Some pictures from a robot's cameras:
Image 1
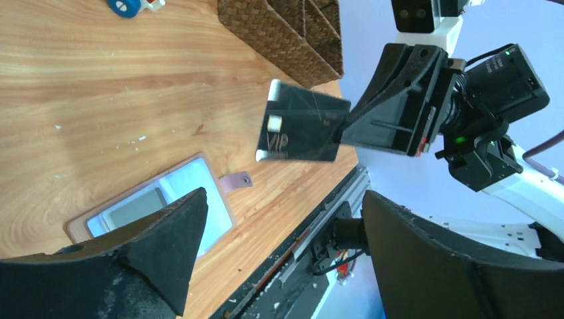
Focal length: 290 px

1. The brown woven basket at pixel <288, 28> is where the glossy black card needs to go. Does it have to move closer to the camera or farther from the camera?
farther
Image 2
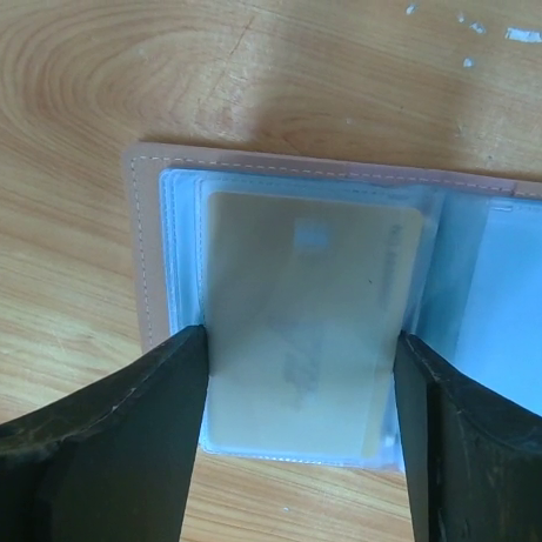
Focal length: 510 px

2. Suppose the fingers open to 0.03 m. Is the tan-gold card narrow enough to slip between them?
no
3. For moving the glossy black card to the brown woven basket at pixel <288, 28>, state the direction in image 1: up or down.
up
